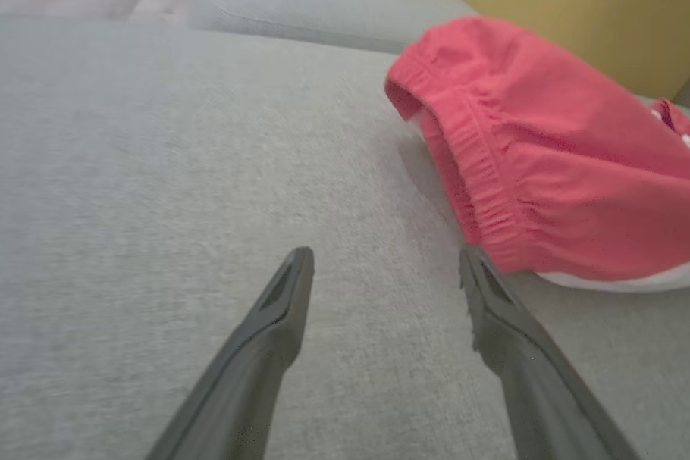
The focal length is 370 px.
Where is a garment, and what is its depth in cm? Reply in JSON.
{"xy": [580, 185], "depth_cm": 14.2}
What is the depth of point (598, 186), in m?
0.141
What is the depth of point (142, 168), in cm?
17.2
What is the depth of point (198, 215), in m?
0.161
